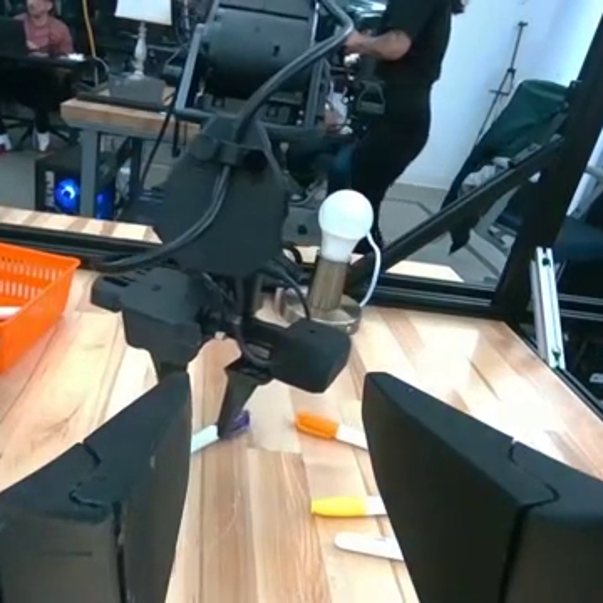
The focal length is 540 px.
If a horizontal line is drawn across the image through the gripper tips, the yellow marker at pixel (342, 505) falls below it.
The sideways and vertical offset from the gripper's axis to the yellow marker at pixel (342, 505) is 6.5 cm to the right and 20.2 cm down.
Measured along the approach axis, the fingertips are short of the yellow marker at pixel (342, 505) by 21.0 cm.
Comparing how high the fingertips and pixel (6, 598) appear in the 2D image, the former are higher.
